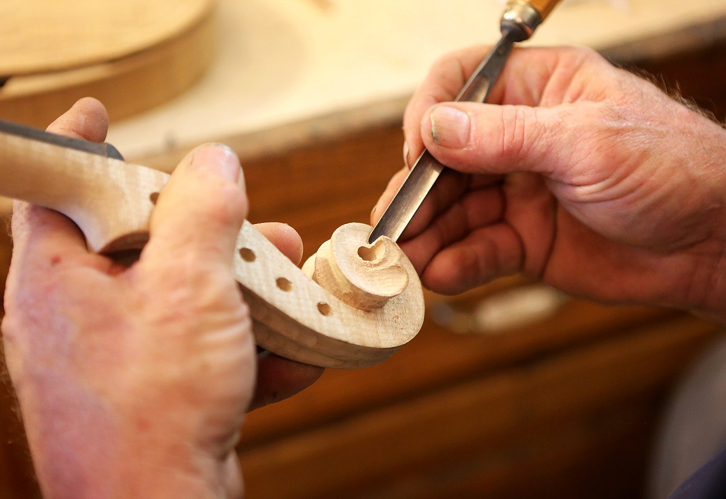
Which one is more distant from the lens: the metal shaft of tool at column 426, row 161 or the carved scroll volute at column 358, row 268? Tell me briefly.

It would be the metal shaft of tool.

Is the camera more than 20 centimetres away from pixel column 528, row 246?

yes

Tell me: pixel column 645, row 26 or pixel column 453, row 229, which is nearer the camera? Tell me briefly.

The closer one is pixel column 453, row 229.

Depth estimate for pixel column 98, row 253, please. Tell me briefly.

Around 26.2 centimetres.

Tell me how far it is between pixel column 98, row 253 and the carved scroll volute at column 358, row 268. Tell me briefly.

Roughly 7.7 centimetres.

